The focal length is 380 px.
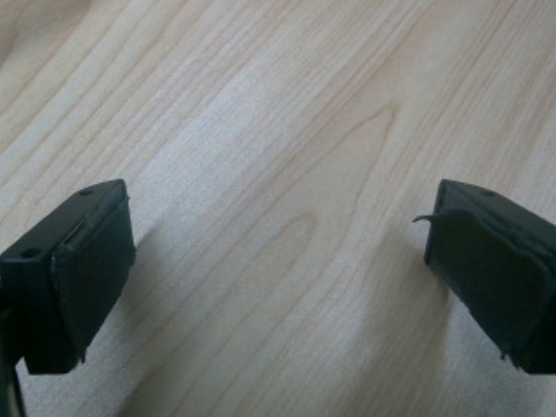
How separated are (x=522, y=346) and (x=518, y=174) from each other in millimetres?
69

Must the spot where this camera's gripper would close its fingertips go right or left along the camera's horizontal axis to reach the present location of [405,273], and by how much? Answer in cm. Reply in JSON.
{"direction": "right", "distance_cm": 3.1}

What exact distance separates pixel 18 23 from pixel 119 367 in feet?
0.423

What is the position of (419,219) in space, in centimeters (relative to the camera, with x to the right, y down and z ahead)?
(4.0, 0.3, 10.9)

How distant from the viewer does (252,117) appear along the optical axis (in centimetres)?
12.0

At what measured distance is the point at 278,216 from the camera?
0.350 feet

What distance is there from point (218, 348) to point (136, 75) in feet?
0.303

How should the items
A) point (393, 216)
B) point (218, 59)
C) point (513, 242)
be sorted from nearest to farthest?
point (513, 242)
point (393, 216)
point (218, 59)

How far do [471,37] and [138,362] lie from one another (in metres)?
0.153

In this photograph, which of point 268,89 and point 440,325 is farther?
point 268,89

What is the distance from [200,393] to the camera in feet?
0.284

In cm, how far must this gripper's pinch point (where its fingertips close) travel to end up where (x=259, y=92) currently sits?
4.3

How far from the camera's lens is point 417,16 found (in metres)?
0.144

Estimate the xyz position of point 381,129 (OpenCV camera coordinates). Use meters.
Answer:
(0.032, -0.025, 0.121)

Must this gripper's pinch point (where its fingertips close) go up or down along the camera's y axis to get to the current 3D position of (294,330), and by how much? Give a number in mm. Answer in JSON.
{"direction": "down", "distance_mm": 28}

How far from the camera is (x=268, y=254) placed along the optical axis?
0.334 feet

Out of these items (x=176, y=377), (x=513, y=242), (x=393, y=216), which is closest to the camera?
(x=513, y=242)

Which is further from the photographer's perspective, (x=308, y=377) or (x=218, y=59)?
(x=218, y=59)

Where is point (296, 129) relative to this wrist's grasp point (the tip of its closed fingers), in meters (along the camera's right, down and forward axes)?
(0.003, -0.027, 0.007)

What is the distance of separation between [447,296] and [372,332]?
0.022 meters

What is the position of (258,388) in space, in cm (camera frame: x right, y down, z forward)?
(-0.5, 4.2, 8.8)

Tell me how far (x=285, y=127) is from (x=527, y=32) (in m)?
0.100

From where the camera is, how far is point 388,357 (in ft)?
0.305

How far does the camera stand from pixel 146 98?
12.1 centimetres

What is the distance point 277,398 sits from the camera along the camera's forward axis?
87 mm

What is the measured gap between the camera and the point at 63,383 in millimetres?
85

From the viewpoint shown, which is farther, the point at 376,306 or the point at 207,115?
the point at 207,115
